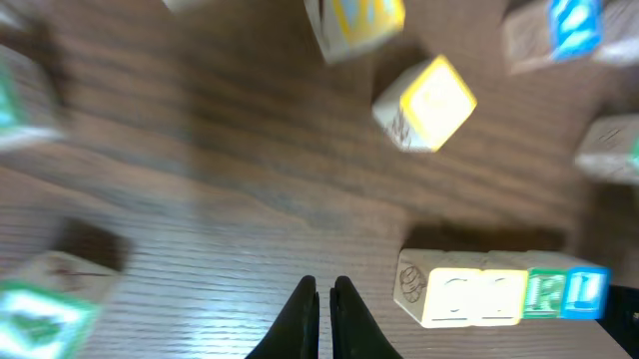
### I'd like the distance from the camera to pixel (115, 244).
140 mm

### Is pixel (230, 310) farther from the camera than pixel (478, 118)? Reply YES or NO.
NO

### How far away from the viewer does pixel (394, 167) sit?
174 mm

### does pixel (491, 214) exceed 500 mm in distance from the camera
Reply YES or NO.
NO

